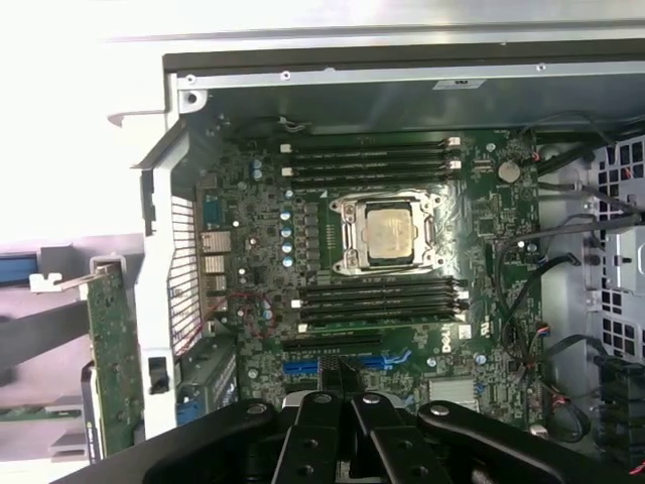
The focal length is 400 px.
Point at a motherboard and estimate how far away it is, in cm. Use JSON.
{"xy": [348, 246], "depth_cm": 35.6}
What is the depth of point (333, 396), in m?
0.109
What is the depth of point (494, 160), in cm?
36.2
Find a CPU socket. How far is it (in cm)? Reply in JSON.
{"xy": [388, 227], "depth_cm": 35.3}
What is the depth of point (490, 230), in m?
0.363
